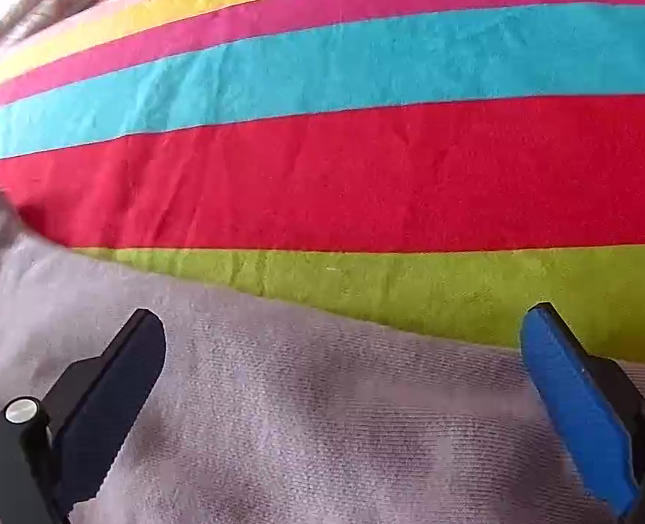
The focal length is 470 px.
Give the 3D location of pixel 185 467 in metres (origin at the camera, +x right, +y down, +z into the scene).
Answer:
(-0.040, 0.061, 0.123)

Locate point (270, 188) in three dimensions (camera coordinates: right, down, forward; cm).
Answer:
(-2.1, -2.9, 18.3)

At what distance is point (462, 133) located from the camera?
0.167m

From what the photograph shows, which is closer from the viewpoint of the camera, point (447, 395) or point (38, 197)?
point (447, 395)

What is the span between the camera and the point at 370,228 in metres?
0.162

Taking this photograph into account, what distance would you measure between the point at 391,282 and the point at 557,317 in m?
0.060

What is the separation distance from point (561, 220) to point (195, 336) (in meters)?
0.123

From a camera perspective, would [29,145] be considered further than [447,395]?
Yes

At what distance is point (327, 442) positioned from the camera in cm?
11.6

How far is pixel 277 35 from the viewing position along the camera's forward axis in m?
0.229

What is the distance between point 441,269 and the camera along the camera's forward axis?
0.147 meters

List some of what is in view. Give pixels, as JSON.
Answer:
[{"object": "pants", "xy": [313, 482]}]

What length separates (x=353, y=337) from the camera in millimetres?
131

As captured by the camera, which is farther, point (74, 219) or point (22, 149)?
point (22, 149)

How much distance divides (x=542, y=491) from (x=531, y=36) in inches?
7.15

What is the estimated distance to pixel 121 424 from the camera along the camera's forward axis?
0.091 metres

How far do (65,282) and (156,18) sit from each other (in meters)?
0.215

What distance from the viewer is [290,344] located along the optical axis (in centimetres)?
13.1
